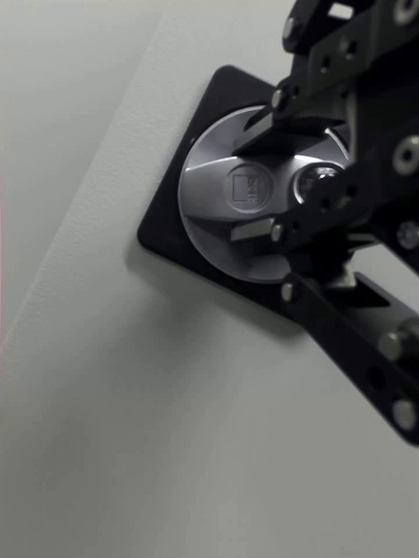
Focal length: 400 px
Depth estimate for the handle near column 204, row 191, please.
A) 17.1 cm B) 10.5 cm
A) 17.1 cm

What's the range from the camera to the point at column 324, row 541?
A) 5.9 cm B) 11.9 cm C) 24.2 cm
C) 24.2 cm

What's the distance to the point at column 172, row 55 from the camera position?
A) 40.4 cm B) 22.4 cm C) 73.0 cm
B) 22.4 cm

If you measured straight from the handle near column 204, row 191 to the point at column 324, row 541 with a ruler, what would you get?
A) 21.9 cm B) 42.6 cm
A) 21.9 cm

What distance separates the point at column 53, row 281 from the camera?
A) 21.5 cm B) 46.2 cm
A) 21.5 cm

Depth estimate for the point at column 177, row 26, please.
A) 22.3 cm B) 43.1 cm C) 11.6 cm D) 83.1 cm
A) 22.3 cm

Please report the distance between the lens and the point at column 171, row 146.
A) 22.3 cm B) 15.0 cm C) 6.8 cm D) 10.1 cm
A) 22.3 cm

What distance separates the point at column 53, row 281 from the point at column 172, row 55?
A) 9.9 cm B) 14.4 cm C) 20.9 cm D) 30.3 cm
B) 14.4 cm

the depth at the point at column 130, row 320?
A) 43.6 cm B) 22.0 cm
B) 22.0 cm

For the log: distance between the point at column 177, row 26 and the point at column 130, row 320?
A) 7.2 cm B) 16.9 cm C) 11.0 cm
B) 16.9 cm

